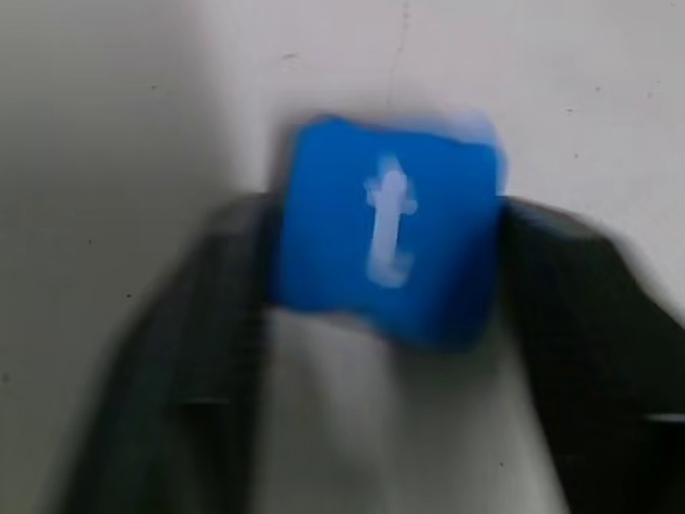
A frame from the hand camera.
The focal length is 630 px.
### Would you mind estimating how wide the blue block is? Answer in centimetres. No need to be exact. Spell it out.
Three centimetres

